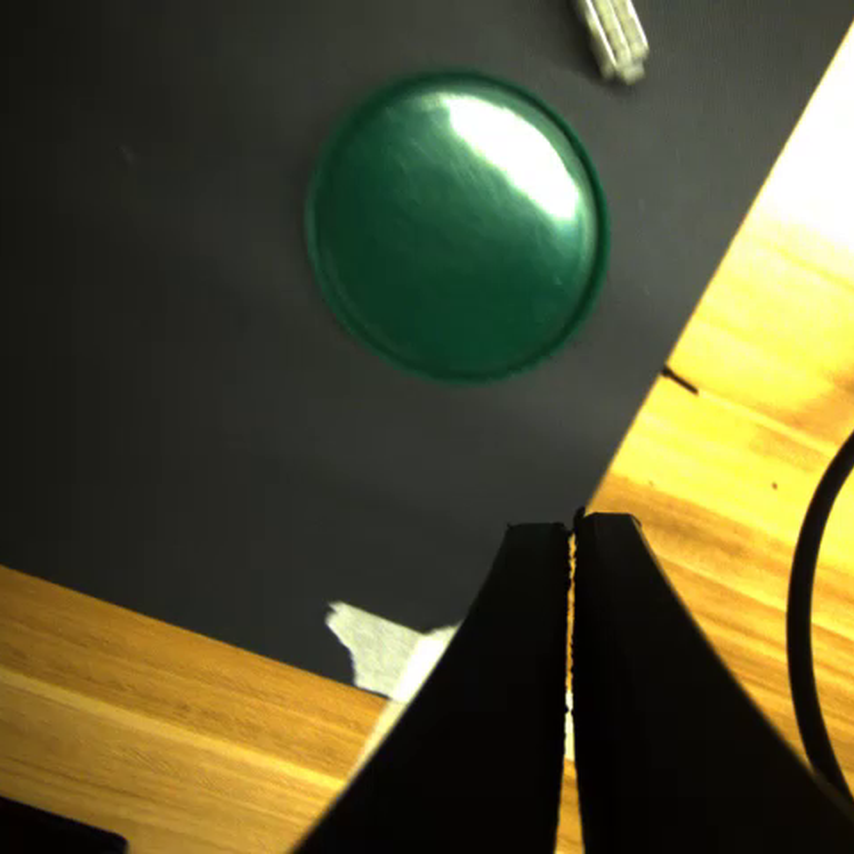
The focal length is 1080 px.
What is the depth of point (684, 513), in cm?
31.4
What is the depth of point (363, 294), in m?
0.293
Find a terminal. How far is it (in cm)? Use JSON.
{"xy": [612, 34], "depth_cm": 26.7}
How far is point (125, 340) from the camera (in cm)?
29.5
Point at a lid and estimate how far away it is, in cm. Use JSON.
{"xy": [456, 225], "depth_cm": 28.7}
